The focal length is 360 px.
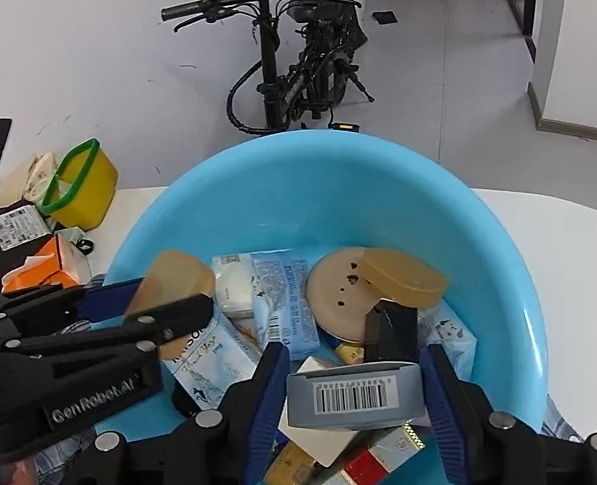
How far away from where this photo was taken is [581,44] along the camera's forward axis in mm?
837

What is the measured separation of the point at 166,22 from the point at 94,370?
3.930 feet

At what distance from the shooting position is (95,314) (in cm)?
17.4

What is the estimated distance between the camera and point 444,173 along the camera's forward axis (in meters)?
0.188

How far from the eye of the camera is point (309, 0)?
693mm

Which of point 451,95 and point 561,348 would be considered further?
point 451,95

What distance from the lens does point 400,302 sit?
0.706 feet

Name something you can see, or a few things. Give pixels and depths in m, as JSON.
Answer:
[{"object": "black box", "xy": [396, 328], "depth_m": 0.207}, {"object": "blue basin", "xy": [342, 180], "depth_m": 0.237}, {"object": "bicycle", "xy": [294, 65], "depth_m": 1.106}, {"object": "amber case", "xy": [404, 272], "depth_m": 0.223}, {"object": "yellow tub", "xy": [84, 186], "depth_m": 0.480}, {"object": "grey box", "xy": [352, 393], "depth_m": 0.110}]

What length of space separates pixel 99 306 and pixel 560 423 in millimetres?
347

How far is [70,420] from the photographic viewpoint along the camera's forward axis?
0.272 ft

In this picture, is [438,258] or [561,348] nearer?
[438,258]

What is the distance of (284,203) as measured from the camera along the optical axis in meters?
0.270

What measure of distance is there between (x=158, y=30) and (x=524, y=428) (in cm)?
123.6

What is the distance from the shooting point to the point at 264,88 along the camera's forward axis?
34.82 inches

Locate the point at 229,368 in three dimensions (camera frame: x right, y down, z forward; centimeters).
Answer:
(-4.9, 8.5, 22.7)

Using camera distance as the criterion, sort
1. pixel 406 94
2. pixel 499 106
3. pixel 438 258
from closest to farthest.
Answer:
pixel 438 258, pixel 499 106, pixel 406 94

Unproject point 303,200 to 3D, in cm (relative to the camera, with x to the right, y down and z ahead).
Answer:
(0.3, -3.2, 26.4)

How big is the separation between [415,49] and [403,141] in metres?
0.864
